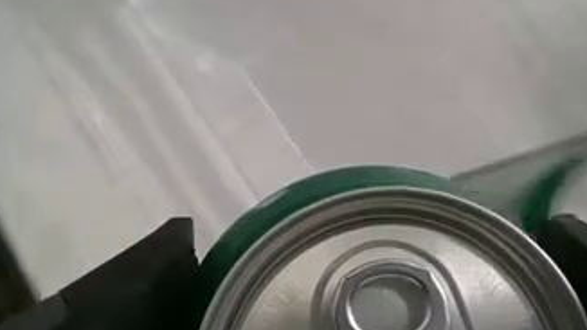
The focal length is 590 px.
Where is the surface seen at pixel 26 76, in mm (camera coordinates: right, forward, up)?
(-157, 347, 52)

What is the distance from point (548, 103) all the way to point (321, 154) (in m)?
0.14

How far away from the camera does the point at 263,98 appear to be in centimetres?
33.9

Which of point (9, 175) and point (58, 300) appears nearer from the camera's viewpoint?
point (58, 300)

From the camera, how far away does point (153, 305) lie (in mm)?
81

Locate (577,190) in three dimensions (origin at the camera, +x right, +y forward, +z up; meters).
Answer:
(0.095, 0.193, -0.008)

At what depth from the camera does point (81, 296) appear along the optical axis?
75mm

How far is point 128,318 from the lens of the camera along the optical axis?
0.07 m

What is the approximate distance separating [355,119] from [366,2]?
0.08m

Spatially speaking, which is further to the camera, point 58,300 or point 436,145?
point 436,145

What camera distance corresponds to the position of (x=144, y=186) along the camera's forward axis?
1.079ft

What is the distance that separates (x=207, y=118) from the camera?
1.106 feet

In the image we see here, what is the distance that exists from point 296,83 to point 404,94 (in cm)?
6.3

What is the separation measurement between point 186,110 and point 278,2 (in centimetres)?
8.7

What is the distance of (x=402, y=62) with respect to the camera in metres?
0.34

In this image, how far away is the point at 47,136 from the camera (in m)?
0.34

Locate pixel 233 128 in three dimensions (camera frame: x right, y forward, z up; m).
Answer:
(-0.034, 0.335, 0.021)

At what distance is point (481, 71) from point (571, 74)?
53 mm

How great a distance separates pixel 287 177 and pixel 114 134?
0.334 ft

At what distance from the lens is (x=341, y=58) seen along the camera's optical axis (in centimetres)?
34.3
